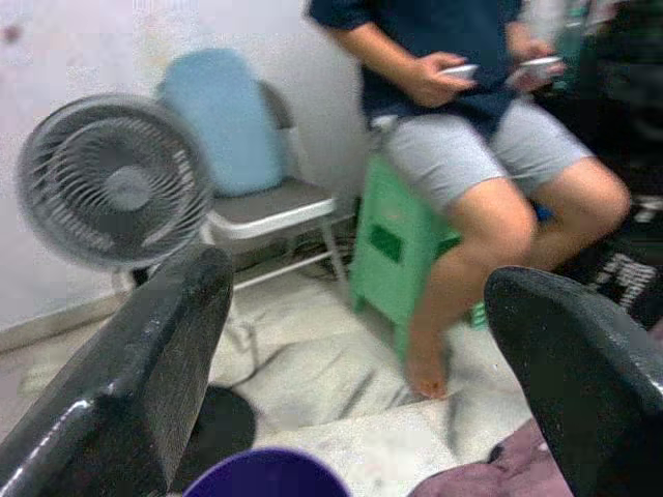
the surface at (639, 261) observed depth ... 1.072 m
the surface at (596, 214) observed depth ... 0.903 m
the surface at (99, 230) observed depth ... 0.631 m
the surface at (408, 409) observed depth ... 1.062 m
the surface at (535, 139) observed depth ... 0.921 m
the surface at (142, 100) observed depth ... 0.624 m
